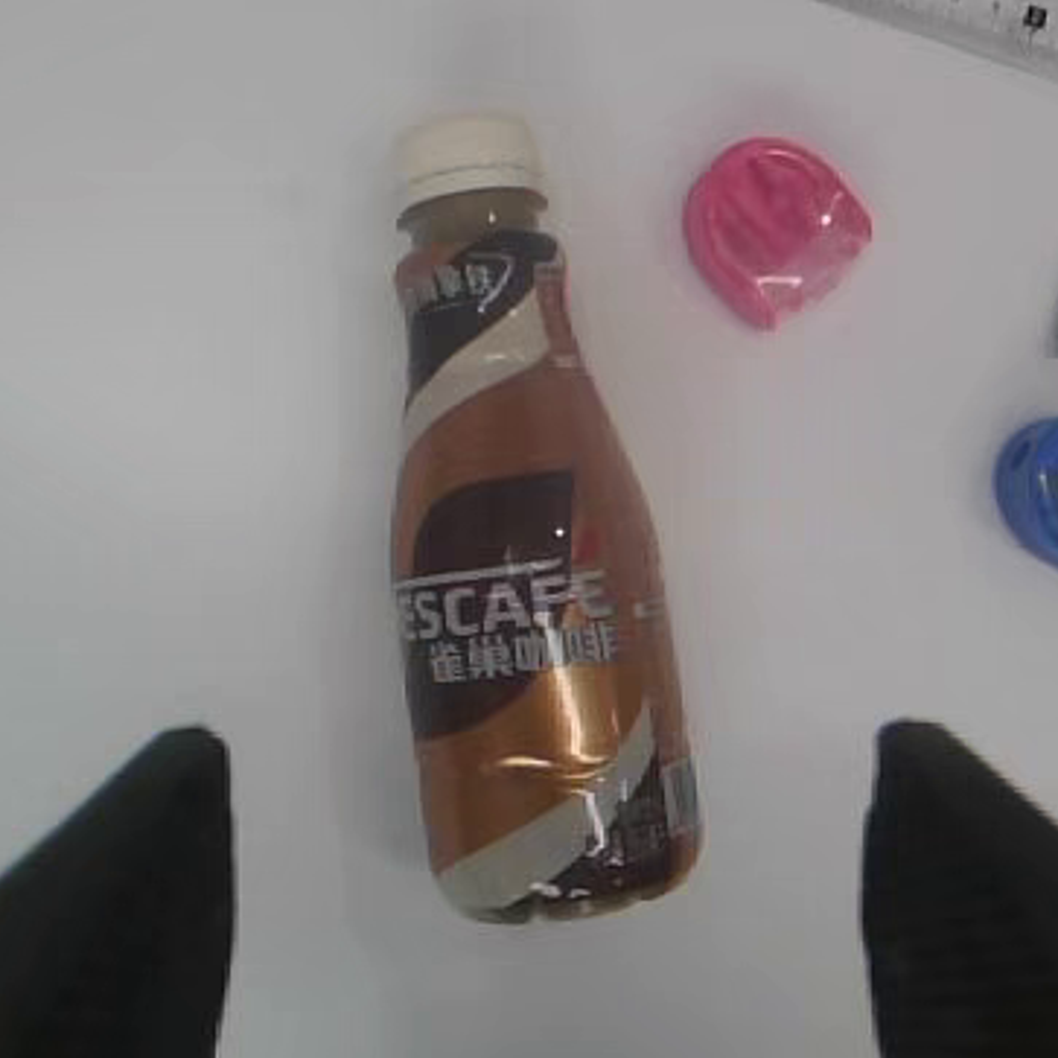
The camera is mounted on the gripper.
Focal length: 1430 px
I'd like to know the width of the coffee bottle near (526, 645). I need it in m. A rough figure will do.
0.05
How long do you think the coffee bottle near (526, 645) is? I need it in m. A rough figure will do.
0.16
